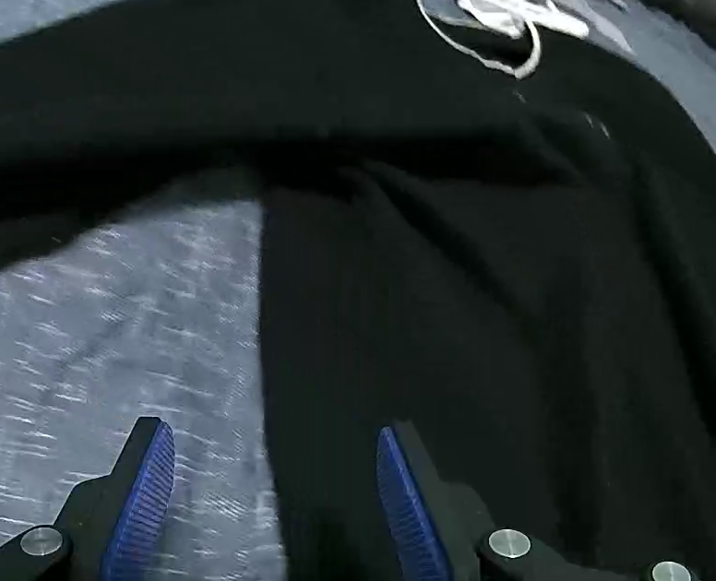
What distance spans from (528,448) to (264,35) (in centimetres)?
24.0

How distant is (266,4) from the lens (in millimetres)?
297

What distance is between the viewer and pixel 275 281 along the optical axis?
0.23 m

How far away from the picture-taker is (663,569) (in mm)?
71

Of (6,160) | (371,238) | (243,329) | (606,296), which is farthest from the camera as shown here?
(606,296)

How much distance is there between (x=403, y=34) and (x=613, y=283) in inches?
8.52

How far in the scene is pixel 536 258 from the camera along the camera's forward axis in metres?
0.28

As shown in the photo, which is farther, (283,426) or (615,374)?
(615,374)

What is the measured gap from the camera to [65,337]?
0.18 m

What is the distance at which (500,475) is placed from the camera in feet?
0.68

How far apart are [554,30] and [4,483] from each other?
54.2 cm

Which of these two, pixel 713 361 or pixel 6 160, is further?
pixel 713 361

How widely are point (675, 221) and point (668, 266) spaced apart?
0.05 meters

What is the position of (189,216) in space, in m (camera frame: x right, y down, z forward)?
(-0.071, -0.032, 0.232)

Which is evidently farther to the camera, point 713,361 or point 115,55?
point 713,361

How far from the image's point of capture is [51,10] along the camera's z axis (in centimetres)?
26.1

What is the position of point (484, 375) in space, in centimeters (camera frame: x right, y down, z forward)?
(5.4, 3.5, 23.3)

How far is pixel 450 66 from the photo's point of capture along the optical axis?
0.37m

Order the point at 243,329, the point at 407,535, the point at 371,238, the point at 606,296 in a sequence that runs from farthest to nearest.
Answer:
1. the point at 606,296
2. the point at 371,238
3. the point at 243,329
4. the point at 407,535

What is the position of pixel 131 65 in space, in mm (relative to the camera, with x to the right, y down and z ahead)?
(-96, -98, 219)

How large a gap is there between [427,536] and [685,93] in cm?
84.9

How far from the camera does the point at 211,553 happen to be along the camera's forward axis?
162 millimetres

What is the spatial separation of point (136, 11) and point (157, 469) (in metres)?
0.24
